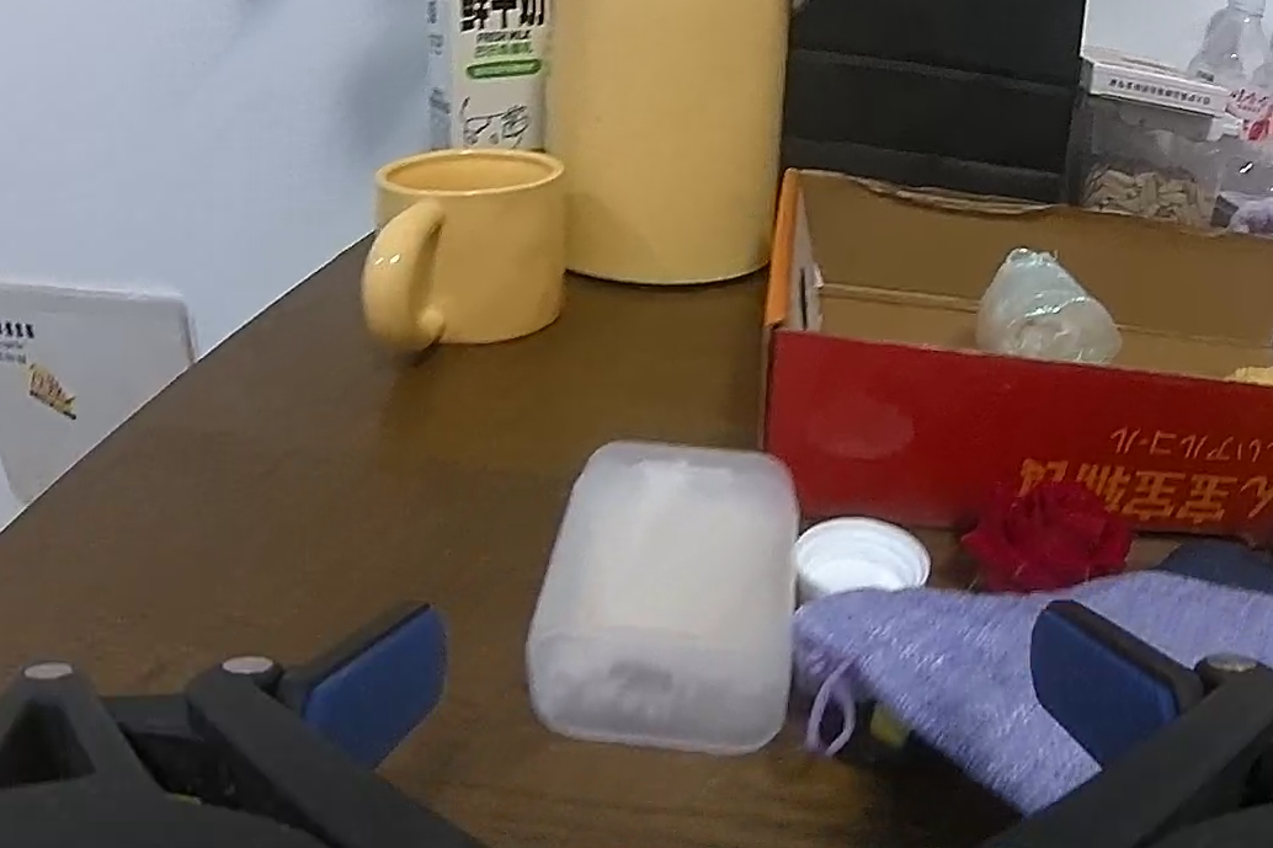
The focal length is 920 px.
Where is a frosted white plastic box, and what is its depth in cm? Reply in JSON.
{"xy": [660, 635], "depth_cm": 21.2}
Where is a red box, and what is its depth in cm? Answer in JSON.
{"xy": [893, 419], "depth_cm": 29.7}
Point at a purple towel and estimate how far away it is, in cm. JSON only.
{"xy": [941, 657], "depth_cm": 19.2}
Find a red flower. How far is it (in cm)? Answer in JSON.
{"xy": [1056, 536], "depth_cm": 26.8}
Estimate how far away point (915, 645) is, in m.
0.20
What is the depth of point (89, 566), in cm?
25.5
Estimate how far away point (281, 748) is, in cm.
7.4
